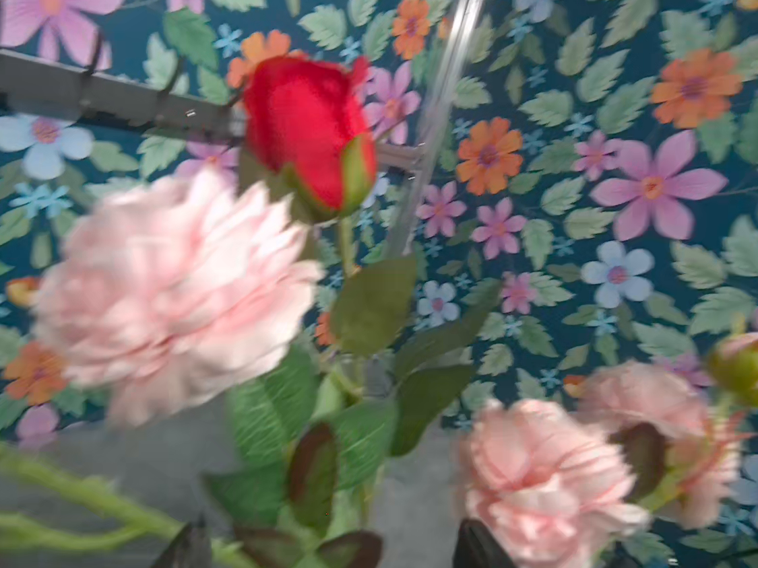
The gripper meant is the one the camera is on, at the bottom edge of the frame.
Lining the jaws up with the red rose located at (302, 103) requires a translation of 1 centimeter left and 7 centimeters up.
